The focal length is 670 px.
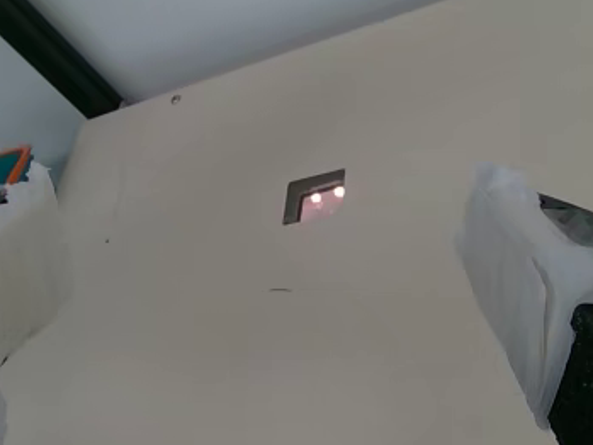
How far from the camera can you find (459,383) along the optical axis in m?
0.46

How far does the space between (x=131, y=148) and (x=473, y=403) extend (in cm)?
54.3

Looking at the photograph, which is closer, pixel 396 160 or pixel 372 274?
pixel 372 274

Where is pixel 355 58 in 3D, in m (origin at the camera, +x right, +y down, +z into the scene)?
(0.063, -0.174, 0.707)

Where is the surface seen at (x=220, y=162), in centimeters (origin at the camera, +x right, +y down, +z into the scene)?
(-8.3, -6.6, 72.7)

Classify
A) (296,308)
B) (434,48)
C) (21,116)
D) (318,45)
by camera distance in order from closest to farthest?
(296,308)
(434,48)
(318,45)
(21,116)

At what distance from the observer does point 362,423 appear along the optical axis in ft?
1.58

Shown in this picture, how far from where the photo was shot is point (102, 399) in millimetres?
623

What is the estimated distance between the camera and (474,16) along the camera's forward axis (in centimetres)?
65.1

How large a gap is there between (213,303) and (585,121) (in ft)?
1.17

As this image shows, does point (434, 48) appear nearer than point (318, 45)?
Yes

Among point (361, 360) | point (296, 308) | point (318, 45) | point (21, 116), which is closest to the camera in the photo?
point (361, 360)

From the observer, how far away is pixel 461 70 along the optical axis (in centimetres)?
62.0

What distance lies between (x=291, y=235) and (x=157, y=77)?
409 mm

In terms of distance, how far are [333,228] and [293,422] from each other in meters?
0.17

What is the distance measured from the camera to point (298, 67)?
0.75 metres

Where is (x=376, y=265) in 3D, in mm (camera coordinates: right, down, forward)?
(66, 36, 551)

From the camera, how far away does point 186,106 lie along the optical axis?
0.82 metres

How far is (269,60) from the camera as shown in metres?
0.79

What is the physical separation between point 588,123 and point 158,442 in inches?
17.22

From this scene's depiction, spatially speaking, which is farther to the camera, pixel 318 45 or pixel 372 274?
pixel 318 45

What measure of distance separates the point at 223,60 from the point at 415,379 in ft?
1.77

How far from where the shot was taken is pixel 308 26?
806mm
